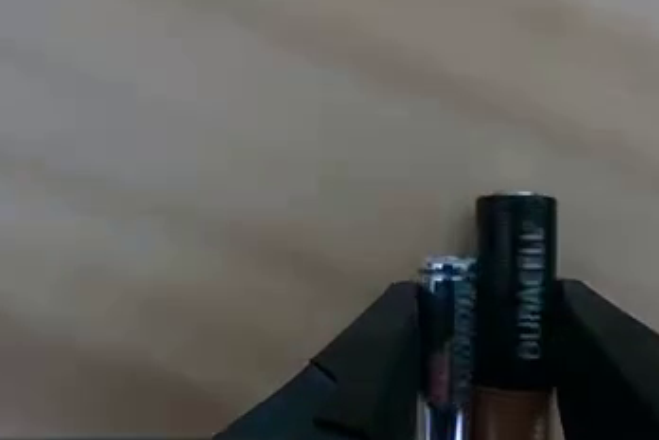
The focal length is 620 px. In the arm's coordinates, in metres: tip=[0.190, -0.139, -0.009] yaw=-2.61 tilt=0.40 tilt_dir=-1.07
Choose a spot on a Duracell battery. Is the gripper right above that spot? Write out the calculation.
Duracell battery: at (516, 215)
Spot straight below the gripper: (474, 305)
Error right in the picture ≈ 0.006 m
Error up in the picture ≈ 0.016 m
Picture right, in the arm's axes = (cos(yaw), sin(yaw)) = (cos(-2.61), sin(-2.61)) = (-0.862, -0.507)
Picture up, in the arm's axes = (-sin(yaw), cos(yaw)) = (0.507, -0.862)
Move = error right · picture right + error up · picture up = 0.006 · (-0.862, -0.507) + 0.016 · (0.507, -0.862) = (0.003, -0.017) m
New position = tip + move = (0.190, -0.139) + (0.003, -0.017) = (0.193, -0.156) m
Length of the move = √(0.003² + (-0.017)²) = 0.017 m
Lined up (within 0.02 m)? 0.017 < 0.02, so yes
